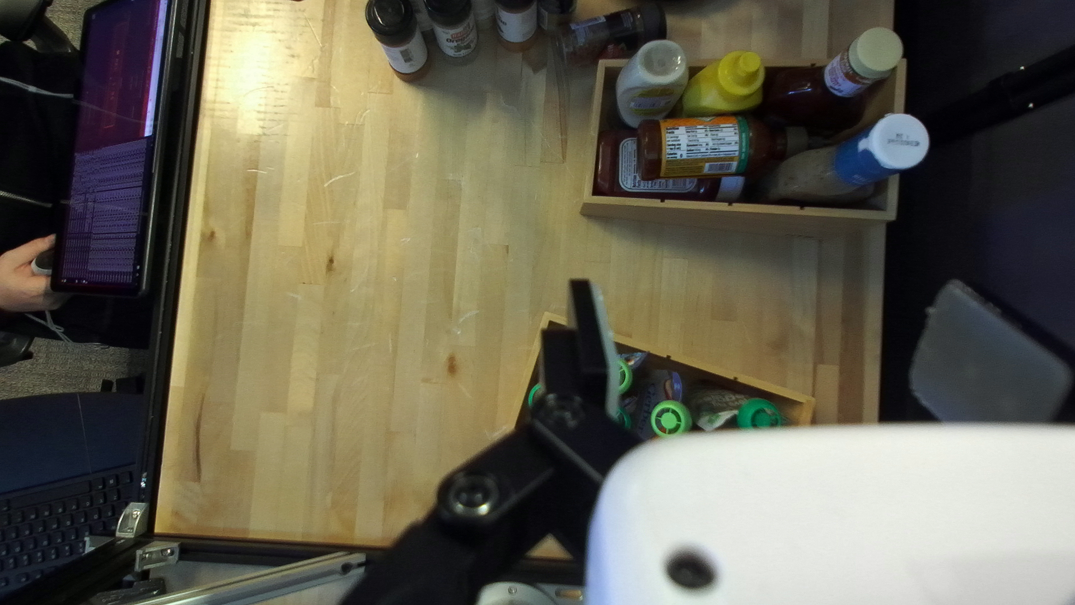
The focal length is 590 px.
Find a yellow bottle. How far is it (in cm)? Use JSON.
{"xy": [722, 91], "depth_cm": 51.2}
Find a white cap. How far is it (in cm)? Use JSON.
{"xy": [897, 139], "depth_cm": 42.7}
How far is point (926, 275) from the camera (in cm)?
80.3
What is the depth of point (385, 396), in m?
0.634
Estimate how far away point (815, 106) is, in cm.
50.9
